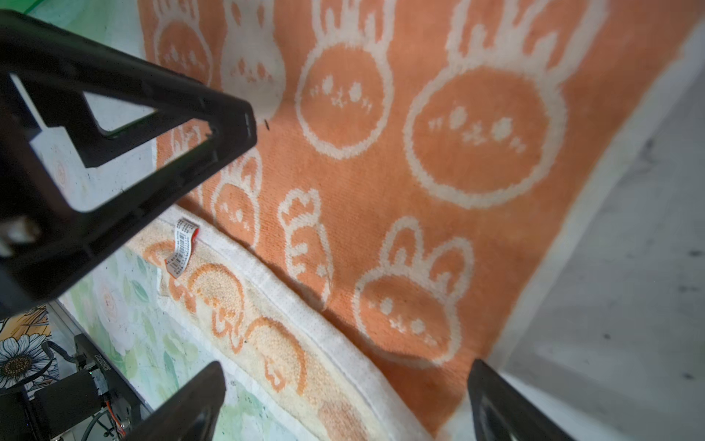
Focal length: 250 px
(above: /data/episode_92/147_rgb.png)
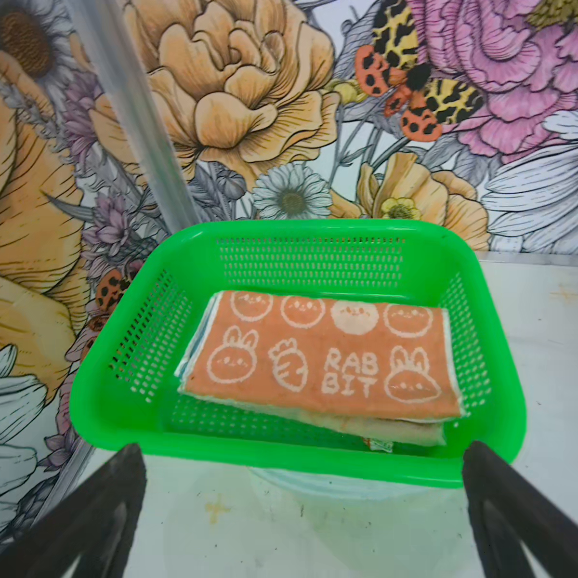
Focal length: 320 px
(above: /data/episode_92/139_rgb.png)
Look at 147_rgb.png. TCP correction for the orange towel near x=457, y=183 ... 0.04 m right, then 0.06 m up
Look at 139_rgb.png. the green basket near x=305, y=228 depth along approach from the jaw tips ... 0.32 m
